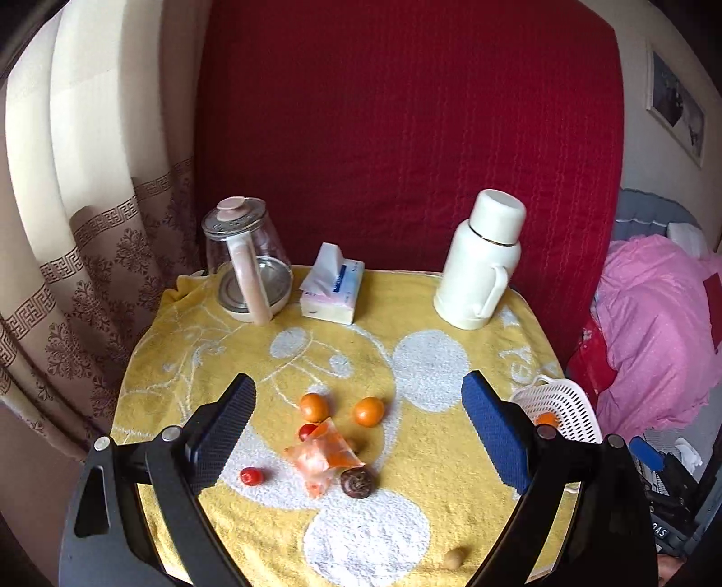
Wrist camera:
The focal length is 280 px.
Operator: Is it false that the tissue pack is bigger than the brown round fruit near (358, 482) in real life?
Robot: No
Operator: If they were matching objects, which would take up more pixels in this wrist-camera shot, the brown round fruit near (358, 482) or the tissue pack?
Robot: The brown round fruit
Operator: Suppose the crumpled orange wrapper is centered in the frame; which way should the camera turn to center the white thermos instead, left or right?
Robot: Right
Operator: If your backpack had only a little room left, which would be harder to squeeze in: the white thermos or the brown round fruit near (358, 482)?
Robot: The white thermos
Operator: If the arm drove the camera straight at either of the tissue pack or the crumpled orange wrapper at the same speed, which would leave less time to stop before impact?
Robot: The crumpled orange wrapper
Operator: To centre the white thermos in a zoomed-in view, which direction should the image itself be dragged, right or left?
Robot: Left
